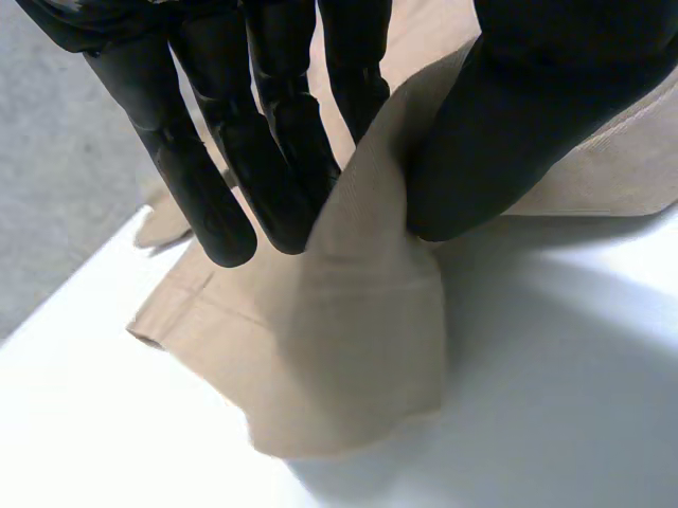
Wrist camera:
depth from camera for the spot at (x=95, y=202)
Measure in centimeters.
It's about 56.9 centimeters away.

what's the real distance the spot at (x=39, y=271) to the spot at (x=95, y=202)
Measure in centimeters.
11.9 centimeters

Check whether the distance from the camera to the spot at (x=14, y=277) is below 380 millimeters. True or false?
False

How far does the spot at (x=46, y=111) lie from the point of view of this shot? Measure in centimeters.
Maybe 51.7 centimeters.

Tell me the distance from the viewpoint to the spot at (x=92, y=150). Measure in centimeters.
55.1 centimeters or so.

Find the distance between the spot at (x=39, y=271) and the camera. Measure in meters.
The depth is 0.559 meters.

